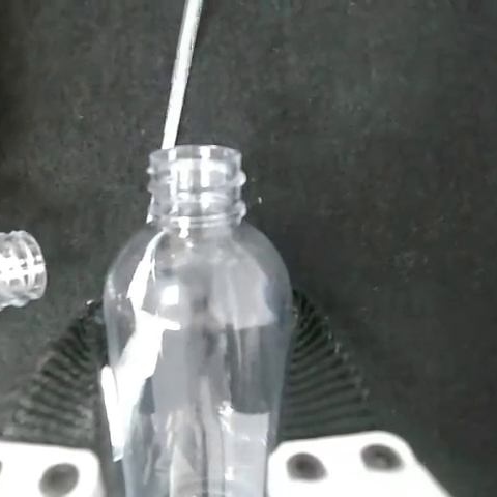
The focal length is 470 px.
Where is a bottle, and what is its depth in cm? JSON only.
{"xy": [198, 292], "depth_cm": 10.9}
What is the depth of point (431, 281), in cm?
14.3
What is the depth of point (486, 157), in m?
0.139
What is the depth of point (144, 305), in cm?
11.0
